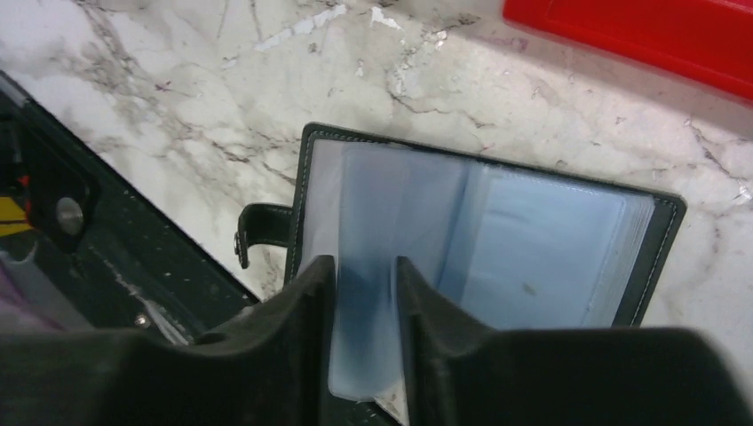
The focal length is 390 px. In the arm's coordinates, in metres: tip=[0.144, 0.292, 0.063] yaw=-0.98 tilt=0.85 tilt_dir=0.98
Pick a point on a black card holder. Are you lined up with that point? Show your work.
Black card holder: at (270, 222)
Spot straight below the gripper: (365, 263)
Gap right in the picture ~ -0.082 m
Gap up in the picture ~ 0.008 m
Picture right, in the arm's axes = (cos(yaw), sin(yaw)) = (cos(-0.98), sin(-0.98)) = (0.557, -0.830)
Picture up, in the arm's axes = (-sin(yaw), cos(yaw)) = (0.830, 0.557)
Move = gap right * picture right + gap up * picture up = -0.082 * (0.557, -0.830) + 0.008 * (0.830, 0.557) = (-0.039, 0.073) m
Target = tip + move = (0.144, 0.292) + (-0.039, 0.073) = (0.105, 0.365) m
Length of the move = sqrt((-0.039)**2 + 0.073**2) = 0.083 m
Lined up (within 0.02 m)? 0.083 >= 0.02, so no
